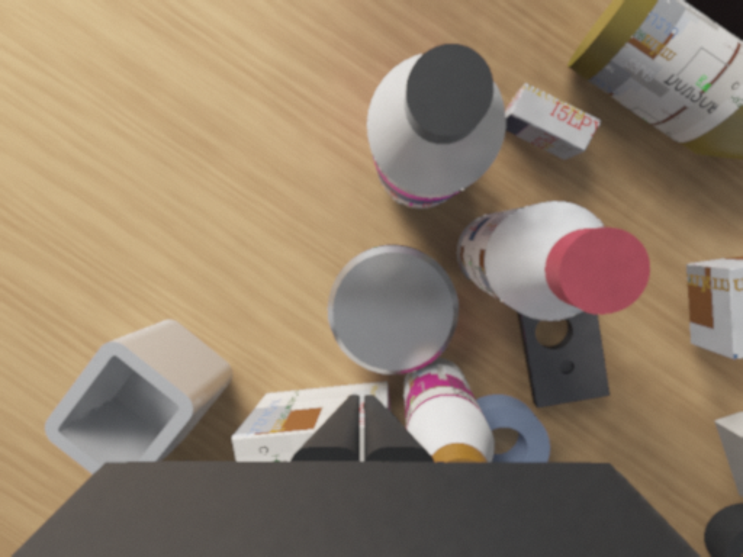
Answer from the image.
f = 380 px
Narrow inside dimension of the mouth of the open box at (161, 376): 5.2 centimetres
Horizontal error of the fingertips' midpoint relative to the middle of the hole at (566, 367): 13.7 centimetres
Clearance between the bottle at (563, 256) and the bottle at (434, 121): 2.3 centimetres
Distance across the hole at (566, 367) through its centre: 1.0 centimetres
